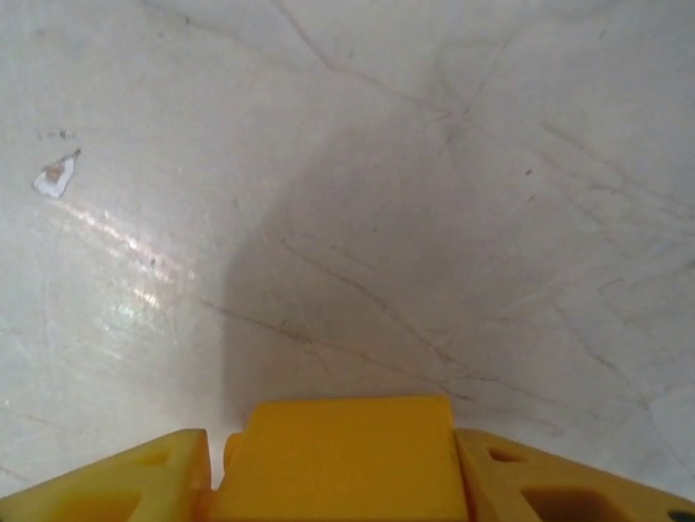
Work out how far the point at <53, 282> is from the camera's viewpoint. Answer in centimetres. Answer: The range from the camera to the point at <53, 282> is 10.1 centimetres.
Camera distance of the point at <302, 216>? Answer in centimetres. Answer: From where the picture was taken, the point at <302, 216> is about 9.5 centimetres away.
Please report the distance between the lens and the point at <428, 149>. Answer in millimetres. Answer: The estimated depth of the point at <428, 149> from the camera is 90 millimetres.
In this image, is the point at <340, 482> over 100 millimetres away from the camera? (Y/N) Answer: N.
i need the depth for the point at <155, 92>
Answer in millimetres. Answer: The estimated depth of the point at <155, 92> from the camera is 89 millimetres.
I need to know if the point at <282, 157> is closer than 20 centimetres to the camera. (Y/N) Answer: Y.
